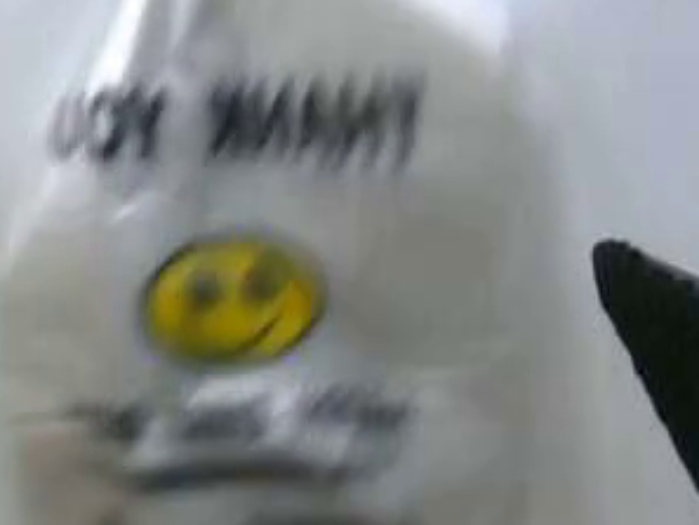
Give me the range from the camera to the spot at (321, 424). (in cm)
=> about 48.4 cm
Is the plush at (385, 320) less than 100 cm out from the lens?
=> I don't see the plush anywhere in the frame.
Guess how far the white THANK YOU bag at (245, 314) is from the lens. (in cm)
=> about 47.6 cm
